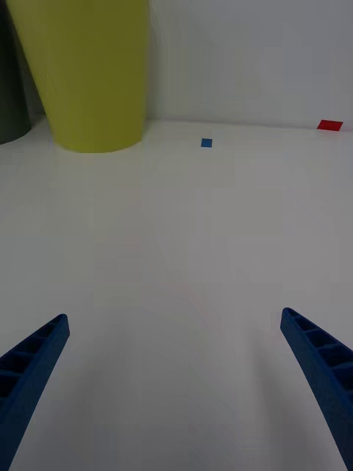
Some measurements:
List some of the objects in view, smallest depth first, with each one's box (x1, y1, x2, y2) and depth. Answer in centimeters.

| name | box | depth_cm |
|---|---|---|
| yellow cup | [7, 0, 149, 152] | 37.2 |
| blue square | [201, 138, 213, 148] | 51.2 |
| red square | [318, 120, 343, 131] | 57.9 |

